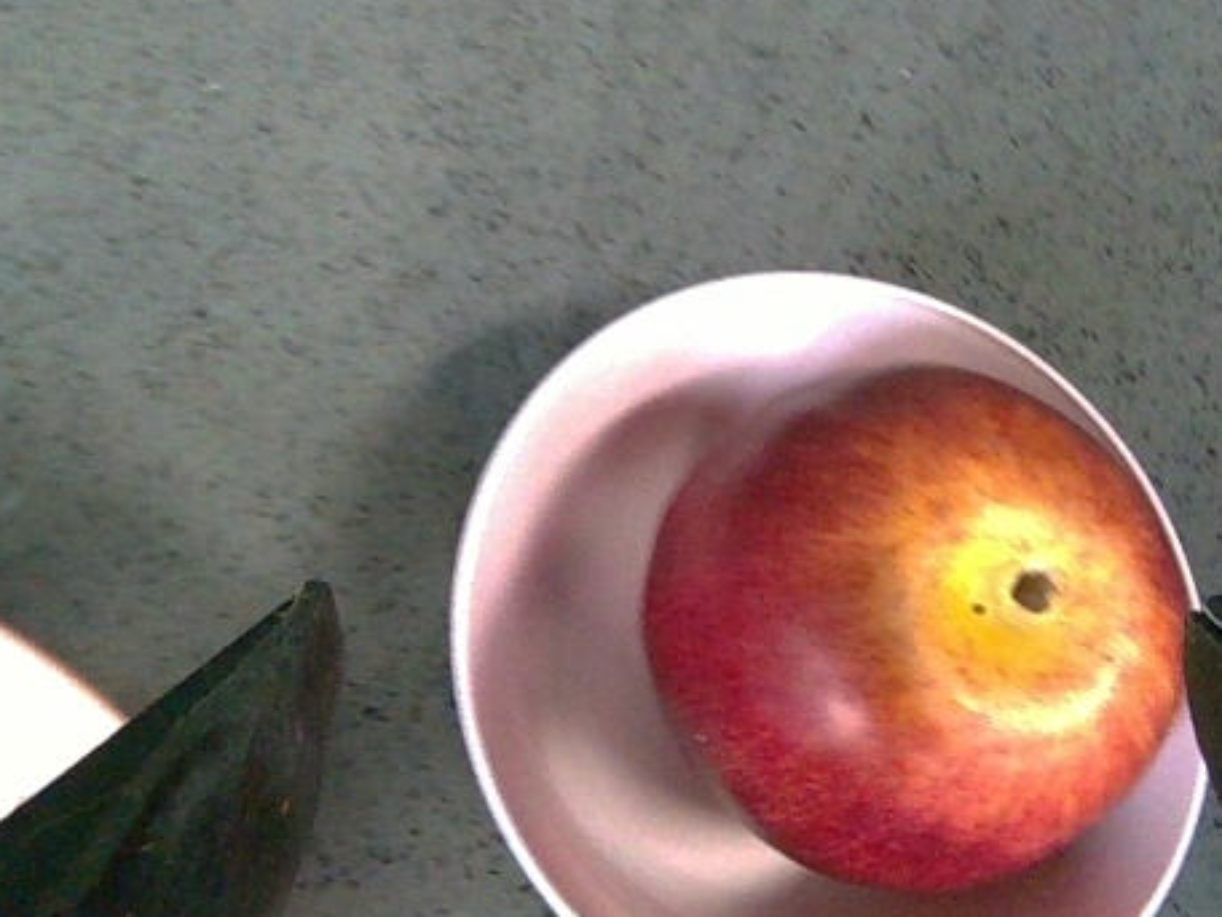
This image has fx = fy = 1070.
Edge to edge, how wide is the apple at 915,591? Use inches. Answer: 2.8
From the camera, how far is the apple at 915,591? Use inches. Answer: 5.3
